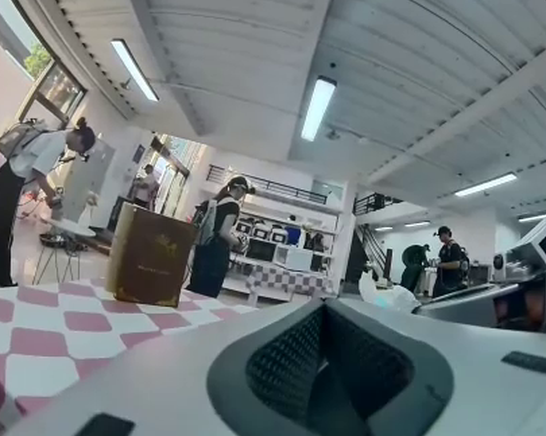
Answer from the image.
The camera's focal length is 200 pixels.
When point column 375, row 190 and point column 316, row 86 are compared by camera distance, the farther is point column 375, row 190.
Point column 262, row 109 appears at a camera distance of 2.9 meters.
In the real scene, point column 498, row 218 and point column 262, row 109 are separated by 5.8 meters, point to point.
